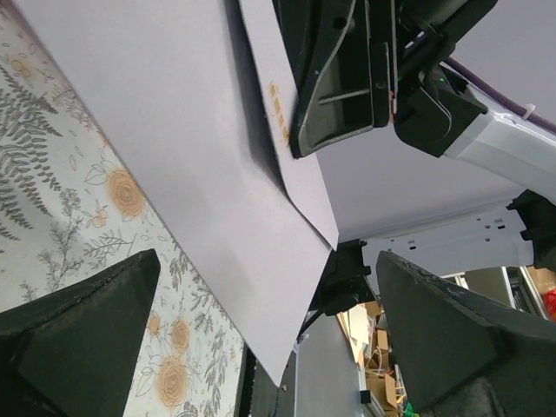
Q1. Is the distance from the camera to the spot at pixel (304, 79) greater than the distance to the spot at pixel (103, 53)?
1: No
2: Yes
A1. 2

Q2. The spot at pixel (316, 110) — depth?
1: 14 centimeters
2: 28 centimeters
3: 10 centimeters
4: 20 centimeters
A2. 4

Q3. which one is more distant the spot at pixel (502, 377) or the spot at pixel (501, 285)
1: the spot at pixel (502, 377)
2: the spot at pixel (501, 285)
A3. 2

